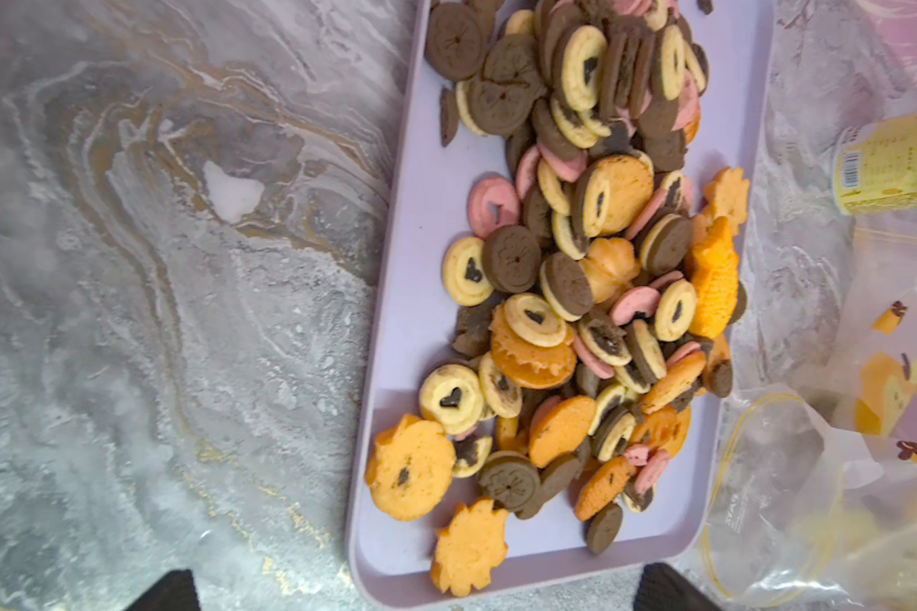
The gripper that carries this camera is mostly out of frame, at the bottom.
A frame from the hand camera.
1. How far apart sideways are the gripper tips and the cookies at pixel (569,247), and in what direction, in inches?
right: 3.0 in
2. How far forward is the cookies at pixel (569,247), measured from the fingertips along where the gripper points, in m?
0.159 m
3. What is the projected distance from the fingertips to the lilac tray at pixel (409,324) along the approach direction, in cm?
12.3 cm
